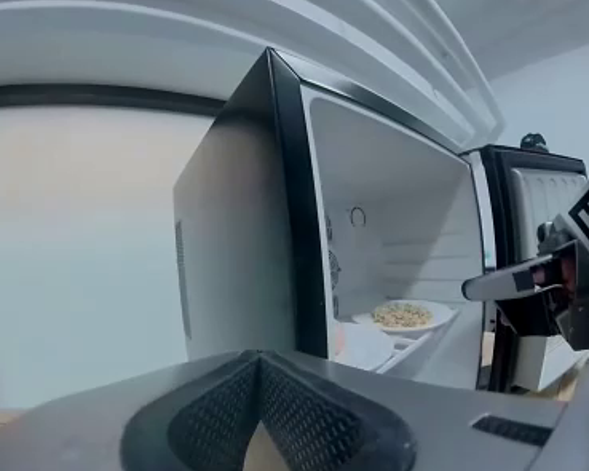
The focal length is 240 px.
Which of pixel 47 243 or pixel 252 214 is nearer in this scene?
pixel 252 214

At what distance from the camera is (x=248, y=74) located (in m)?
0.151

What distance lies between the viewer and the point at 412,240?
1.500 ft

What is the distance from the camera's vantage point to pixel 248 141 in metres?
0.157

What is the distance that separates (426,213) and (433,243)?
5.6cm

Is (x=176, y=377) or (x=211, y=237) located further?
(x=211, y=237)

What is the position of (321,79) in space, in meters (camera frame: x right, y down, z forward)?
(0.022, -0.110, 0.155)

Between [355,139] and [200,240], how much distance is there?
197mm

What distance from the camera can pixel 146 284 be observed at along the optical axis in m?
0.739

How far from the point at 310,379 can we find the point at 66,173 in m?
0.991

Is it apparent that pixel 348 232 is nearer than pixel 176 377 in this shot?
No

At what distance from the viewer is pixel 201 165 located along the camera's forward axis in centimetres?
24.4

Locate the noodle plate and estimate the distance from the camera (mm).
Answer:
(442, 313), 358 mm

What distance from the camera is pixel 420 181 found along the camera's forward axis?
1.333 ft

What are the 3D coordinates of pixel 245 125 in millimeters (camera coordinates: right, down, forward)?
(-33, -78, 159)

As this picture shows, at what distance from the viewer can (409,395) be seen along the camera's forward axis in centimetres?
6.9

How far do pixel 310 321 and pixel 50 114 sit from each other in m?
1.122

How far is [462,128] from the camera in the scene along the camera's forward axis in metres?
2.034
